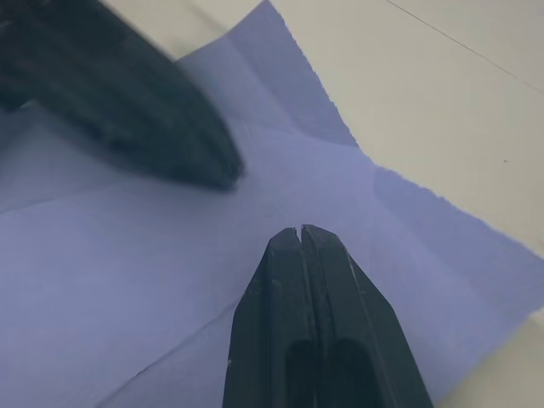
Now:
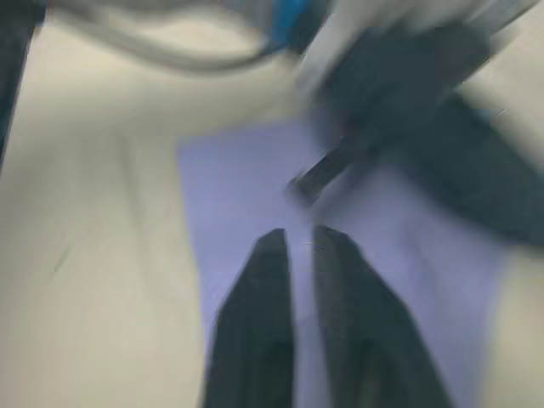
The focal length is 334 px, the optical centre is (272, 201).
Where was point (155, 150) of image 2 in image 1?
out of view
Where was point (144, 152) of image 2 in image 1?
out of view
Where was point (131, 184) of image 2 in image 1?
out of view
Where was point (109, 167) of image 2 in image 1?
out of view
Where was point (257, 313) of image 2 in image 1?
on the gripper
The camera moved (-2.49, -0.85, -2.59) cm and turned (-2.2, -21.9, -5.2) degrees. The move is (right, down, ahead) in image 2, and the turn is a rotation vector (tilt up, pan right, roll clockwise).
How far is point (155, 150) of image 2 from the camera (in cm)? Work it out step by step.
In image 1: out of view, so can't triangulate
Depth ~ 18.3 cm
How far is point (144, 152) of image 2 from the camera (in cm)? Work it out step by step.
In image 1: out of view, so can't triangulate
Depth ~ 18.4 cm
